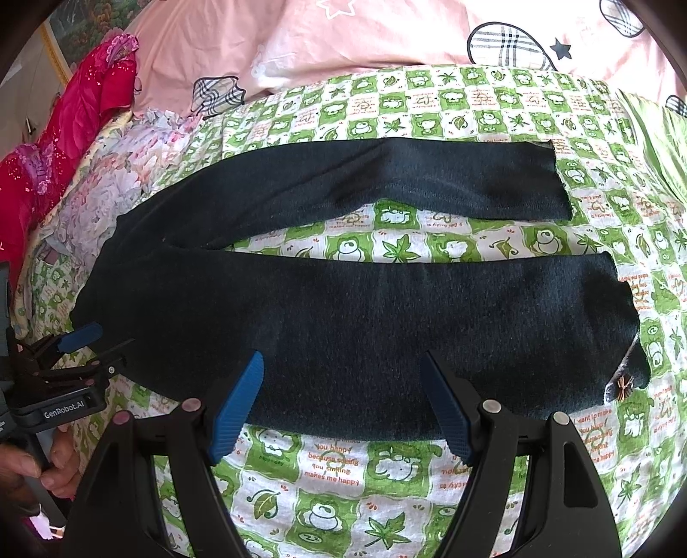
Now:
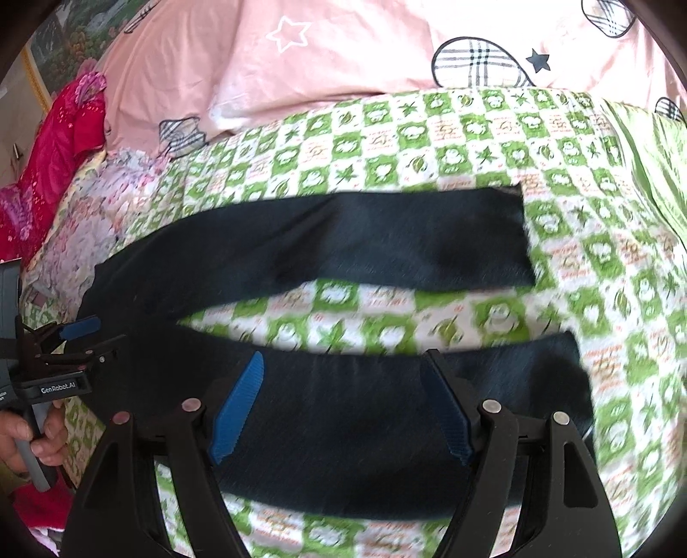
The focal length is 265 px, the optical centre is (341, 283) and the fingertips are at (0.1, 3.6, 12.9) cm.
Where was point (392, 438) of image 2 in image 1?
[469, 339]
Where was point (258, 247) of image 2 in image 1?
[311, 179]
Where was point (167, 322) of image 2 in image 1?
[206, 250]
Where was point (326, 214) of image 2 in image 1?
[380, 152]
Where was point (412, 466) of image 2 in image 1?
[491, 369]
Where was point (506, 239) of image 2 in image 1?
[542, 181]
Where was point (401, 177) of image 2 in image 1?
[445, 131]
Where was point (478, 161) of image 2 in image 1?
[512, 124]
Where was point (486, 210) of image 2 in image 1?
[523, 159]
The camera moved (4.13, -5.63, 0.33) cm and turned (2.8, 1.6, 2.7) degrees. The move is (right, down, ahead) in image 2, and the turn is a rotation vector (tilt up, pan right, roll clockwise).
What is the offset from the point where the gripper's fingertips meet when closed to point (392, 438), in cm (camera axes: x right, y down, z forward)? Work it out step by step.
Same point in image 1: (469, 339)
Lens distortion: too large to triangulate
Depth by eye: about 13.6 cm
Right of the camera: about 3.1 cm
Down from the camera: about 9.2 cm
From the fingertips = (right, down, depth) - fingertips = (3.1, 9.2, 13.6) - (0.1, 3.6, 12.9) = (3.0, 5.6, 0.7) cm
Between the fingers? no
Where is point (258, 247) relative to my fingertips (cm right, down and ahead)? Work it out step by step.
Same point in image 1: (311, 179)
Lens distortion: too large to triangulate
Depth by eye: about 25.8 cm
Right of the camera: about -8.4 cm
Down from the camera: about -3.6 cm
From the fingertips = (right, down, depth) - fingertips = (-8.4, -3.6, 25.8) - (0.1, 3.6, 12.9) = (-8.5, -7.2, 12.9) cm
Between the fingers? no
